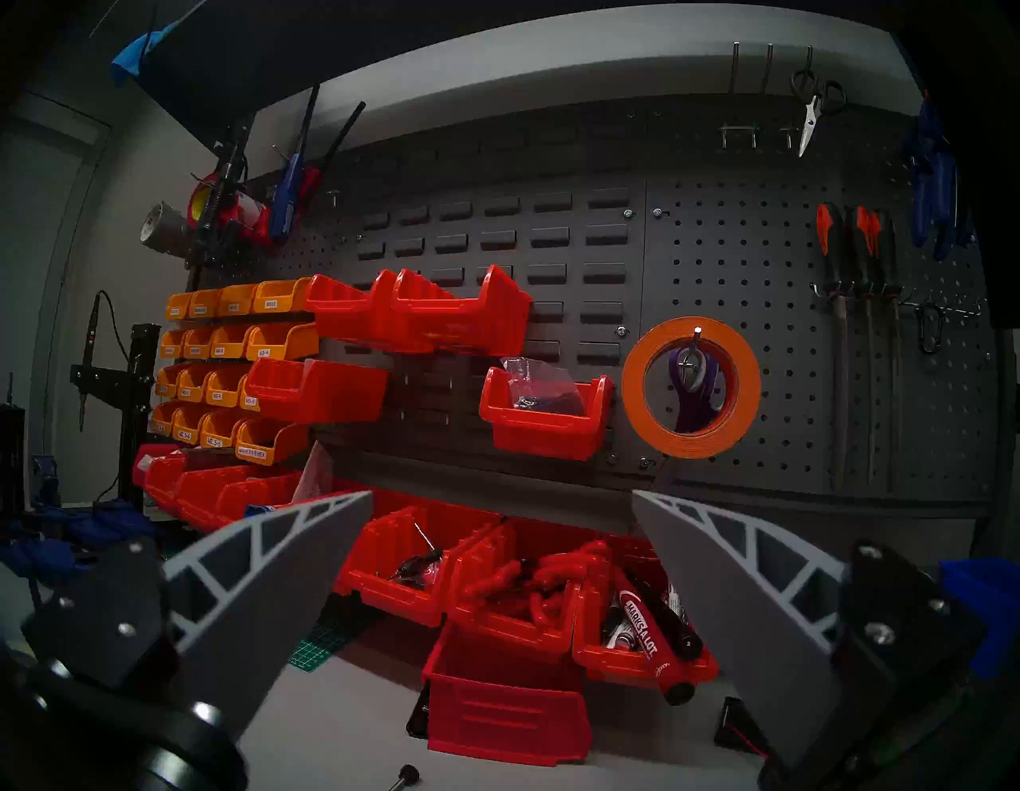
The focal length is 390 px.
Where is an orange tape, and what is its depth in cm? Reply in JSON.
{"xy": [720, 341], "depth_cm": 29.9}
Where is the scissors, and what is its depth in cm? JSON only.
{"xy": [823, 97], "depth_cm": 29.7}
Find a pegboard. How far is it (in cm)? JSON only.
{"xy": [550, 196], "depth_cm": 50.4}
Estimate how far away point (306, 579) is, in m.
0.080
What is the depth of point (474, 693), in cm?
26.9
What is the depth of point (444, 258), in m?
0.555
